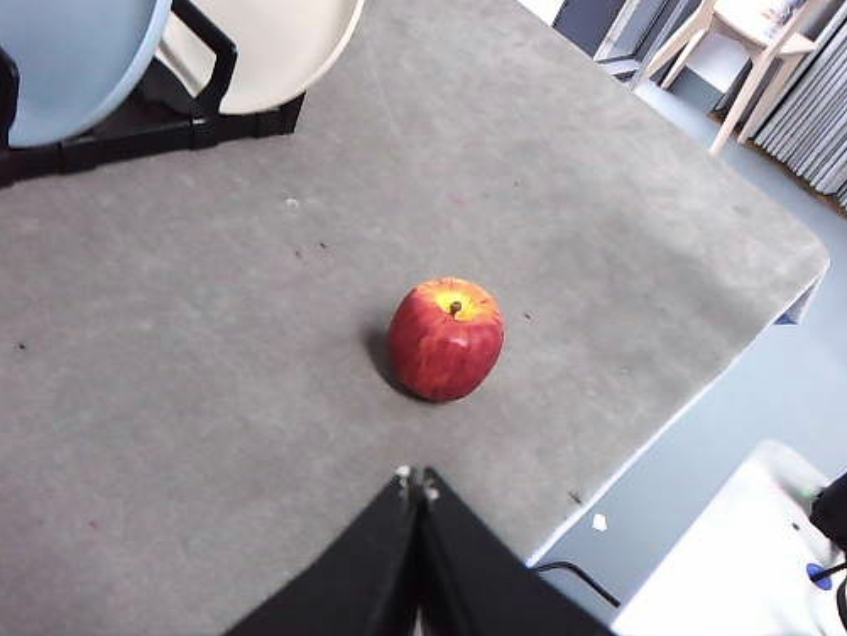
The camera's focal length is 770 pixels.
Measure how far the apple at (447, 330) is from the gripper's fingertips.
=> ~31.7 centimetres.
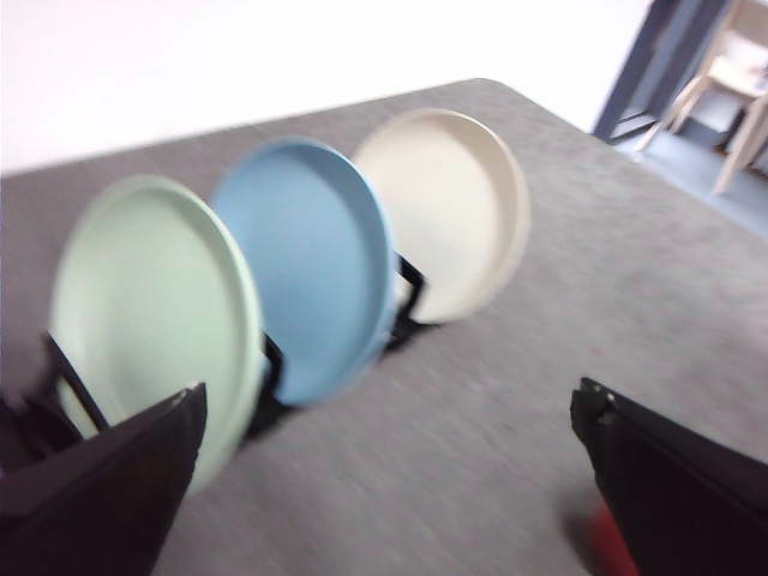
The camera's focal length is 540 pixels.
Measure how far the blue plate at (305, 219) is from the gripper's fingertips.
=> ~34.0 centimetres.
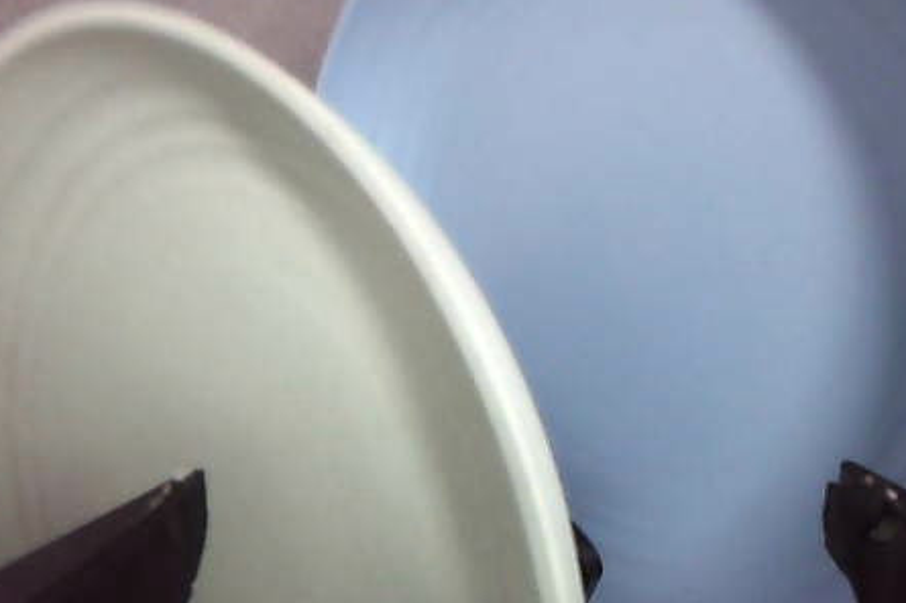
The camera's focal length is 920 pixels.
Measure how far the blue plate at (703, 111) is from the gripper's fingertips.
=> ~12.8 centimetres.
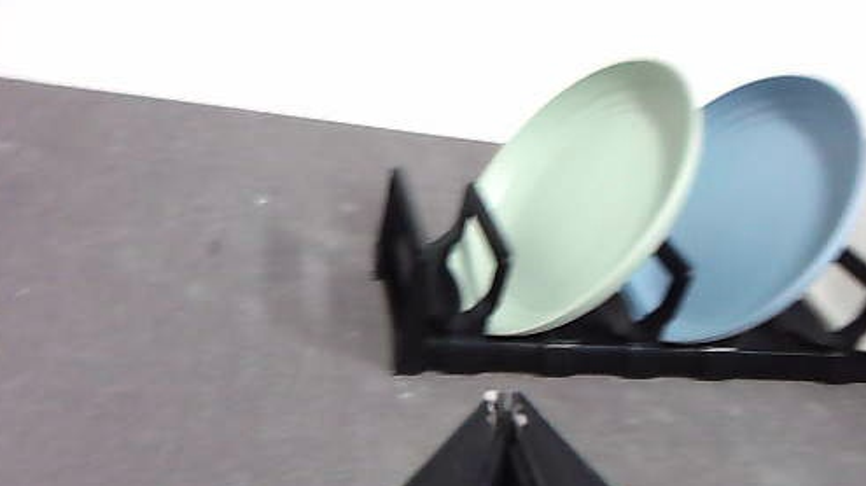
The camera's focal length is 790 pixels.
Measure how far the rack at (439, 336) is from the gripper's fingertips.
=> ~34.5 centimetres.
